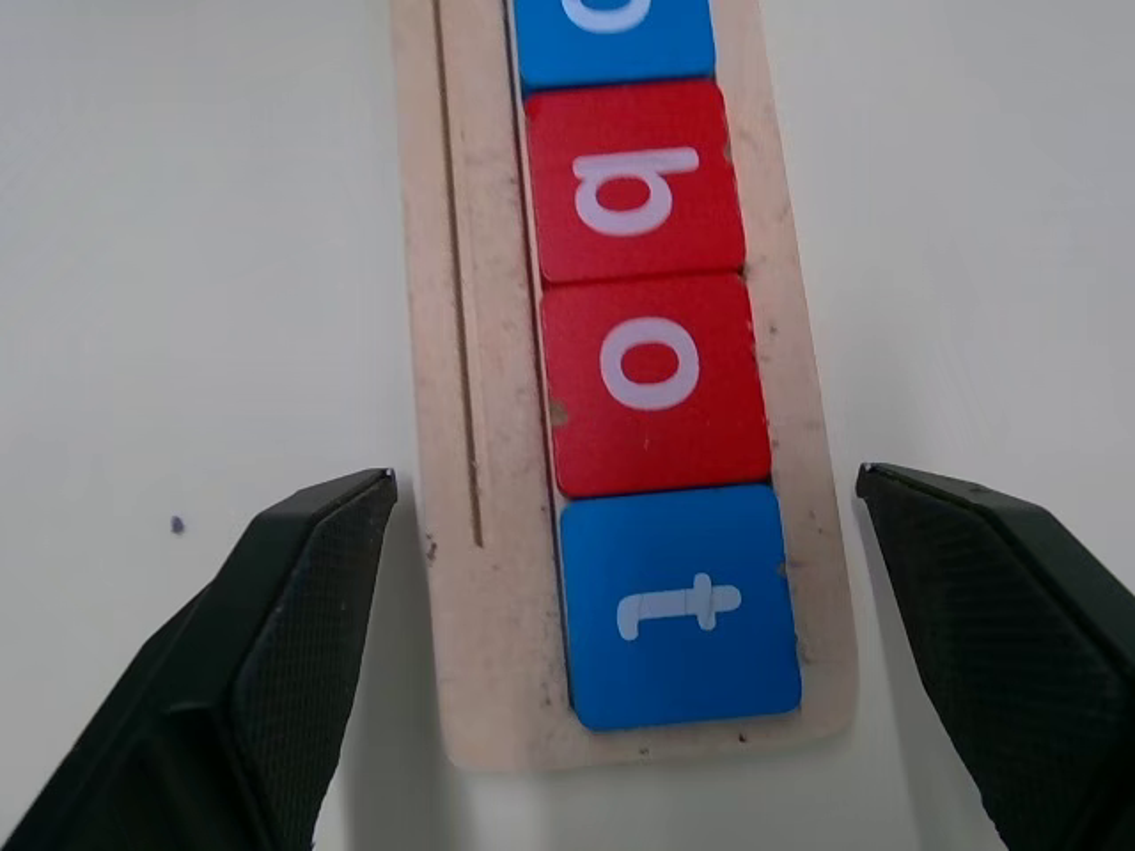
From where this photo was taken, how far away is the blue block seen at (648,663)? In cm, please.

~9.4 centimeters

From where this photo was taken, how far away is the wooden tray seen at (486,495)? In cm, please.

~9.8 centimeters

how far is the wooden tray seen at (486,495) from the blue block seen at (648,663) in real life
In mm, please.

~32 millimeters

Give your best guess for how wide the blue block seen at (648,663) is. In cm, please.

~3.0 centimeters

